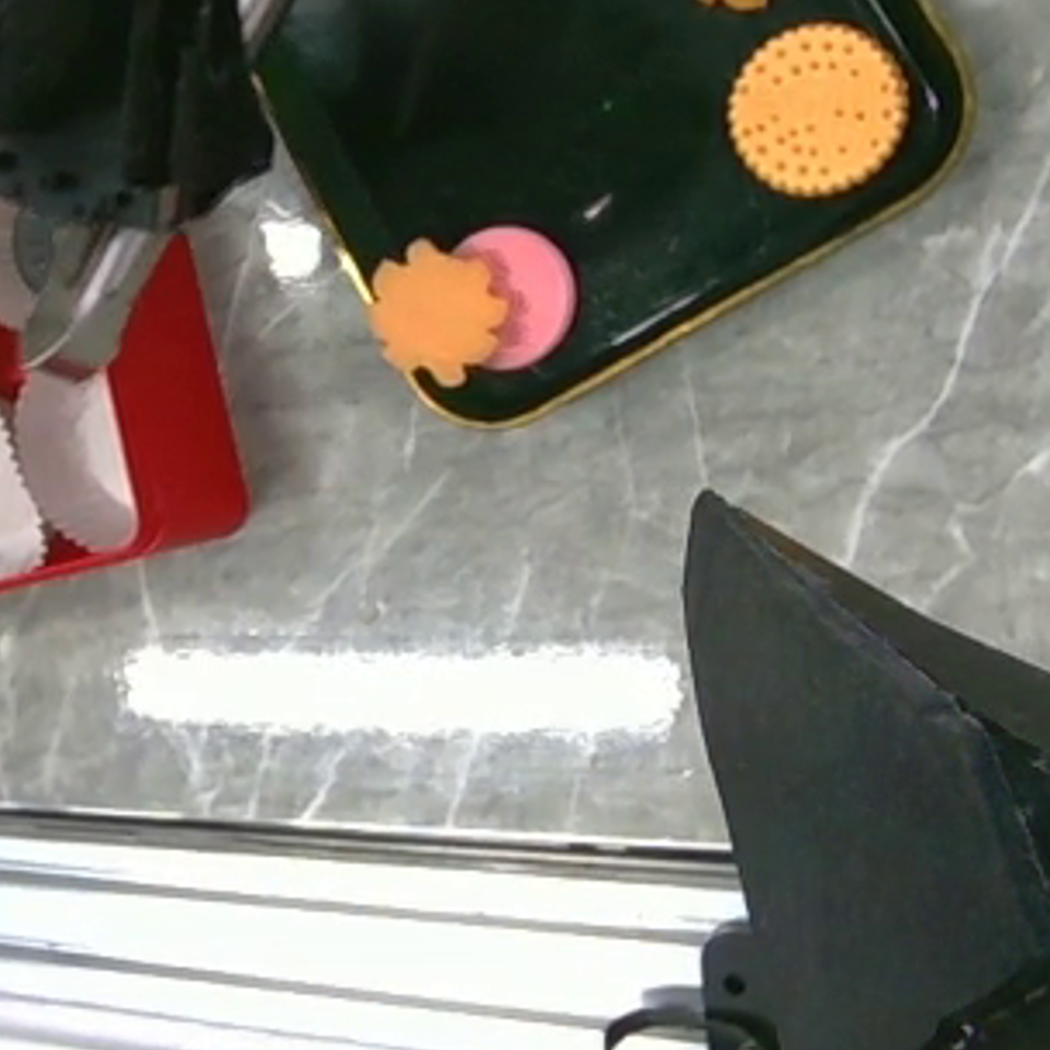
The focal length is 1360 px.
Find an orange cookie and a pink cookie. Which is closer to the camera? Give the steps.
Orange cookie: pixel (816, 105), depth ≈ 38.2 cm
Pink cookie: pixel (533, 278), depth ≈ 42.1 cm
Depths: 38.2 < 42.1
Closer to the camera: orange cookie
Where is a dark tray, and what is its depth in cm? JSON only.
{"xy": [488, 60], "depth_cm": 43.6}
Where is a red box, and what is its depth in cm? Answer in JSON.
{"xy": [188, 478], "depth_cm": 44.7}
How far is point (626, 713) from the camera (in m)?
0.42
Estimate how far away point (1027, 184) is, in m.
0.37
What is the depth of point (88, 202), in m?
0.34
